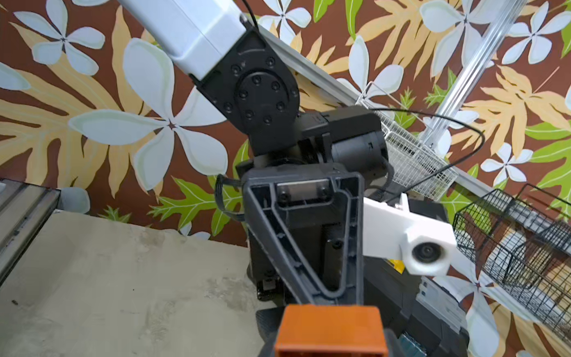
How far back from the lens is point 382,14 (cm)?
About 57.5 cm from the camera.
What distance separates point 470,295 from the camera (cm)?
I'd say 54.8 cm.
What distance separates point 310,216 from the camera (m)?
Around 0.148 m.
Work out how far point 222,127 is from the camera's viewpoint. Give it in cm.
Its depth is about 59.3 cm.
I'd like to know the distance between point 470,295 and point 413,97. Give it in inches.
About 18.3 in.
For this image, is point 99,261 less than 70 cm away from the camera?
Yes.
